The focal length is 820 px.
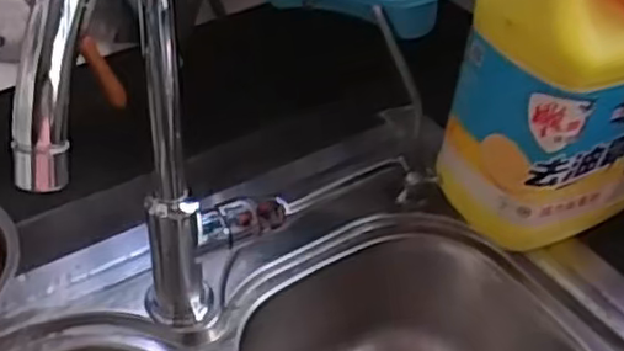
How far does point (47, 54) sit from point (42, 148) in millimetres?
41

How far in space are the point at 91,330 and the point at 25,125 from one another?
1.191 feet

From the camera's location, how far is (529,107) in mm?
635

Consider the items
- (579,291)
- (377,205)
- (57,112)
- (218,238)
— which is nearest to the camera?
(57,112)

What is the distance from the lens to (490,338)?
2.641 ft

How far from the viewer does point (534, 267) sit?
75.8 cm

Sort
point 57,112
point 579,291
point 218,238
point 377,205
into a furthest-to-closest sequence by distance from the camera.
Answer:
point 377,205, point 579,291, point 218,238, point 57,112

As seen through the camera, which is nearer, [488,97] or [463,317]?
[488,97]

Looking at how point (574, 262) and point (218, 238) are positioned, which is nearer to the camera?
point (218, 238)

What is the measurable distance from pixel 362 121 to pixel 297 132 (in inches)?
3.38

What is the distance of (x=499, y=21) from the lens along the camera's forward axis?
0.64 metres

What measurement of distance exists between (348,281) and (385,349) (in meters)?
0.08

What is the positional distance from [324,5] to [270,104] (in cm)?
34.4

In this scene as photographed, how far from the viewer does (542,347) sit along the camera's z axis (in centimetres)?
77.7

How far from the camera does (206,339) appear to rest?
689 mm

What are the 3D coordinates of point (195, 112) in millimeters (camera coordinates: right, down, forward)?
(-150, -80, 1051)

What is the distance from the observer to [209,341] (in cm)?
68.9

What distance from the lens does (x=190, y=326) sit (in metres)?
0.69

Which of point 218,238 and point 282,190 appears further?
point 282,190

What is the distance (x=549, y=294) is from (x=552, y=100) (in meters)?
0.21

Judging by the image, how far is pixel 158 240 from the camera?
62.8cm

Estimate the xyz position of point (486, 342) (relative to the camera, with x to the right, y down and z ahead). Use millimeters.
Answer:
(169, 162, 810)

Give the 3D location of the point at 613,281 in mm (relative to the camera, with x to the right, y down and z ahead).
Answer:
(272, 95, 757)
